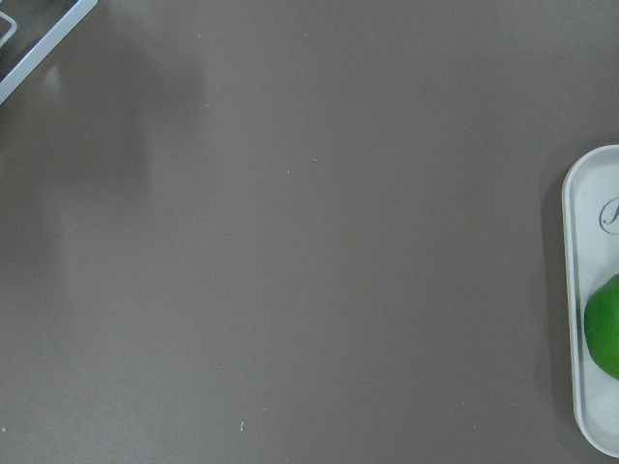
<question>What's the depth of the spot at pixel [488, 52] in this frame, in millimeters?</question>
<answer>Its depth is about 324 mm.</answer>
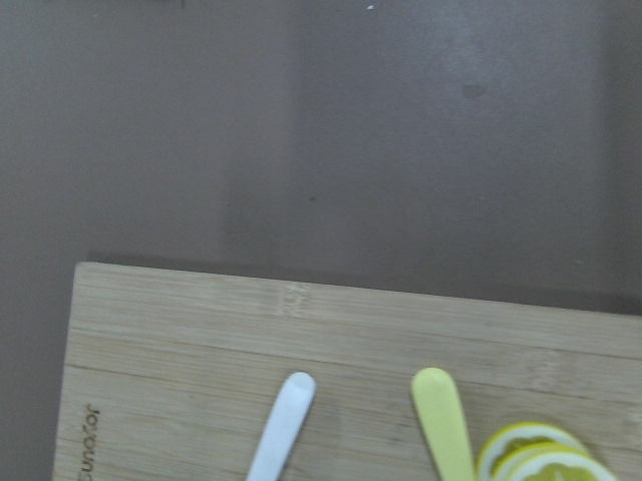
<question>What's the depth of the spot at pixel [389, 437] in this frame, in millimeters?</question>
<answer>Its depth is about 246 mm.</answer>
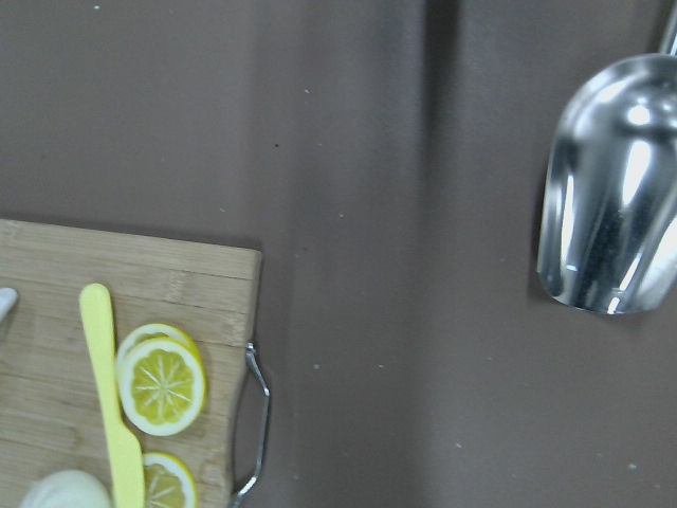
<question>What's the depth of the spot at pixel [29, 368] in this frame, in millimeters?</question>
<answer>Its depth is about 344 mm.</answer>
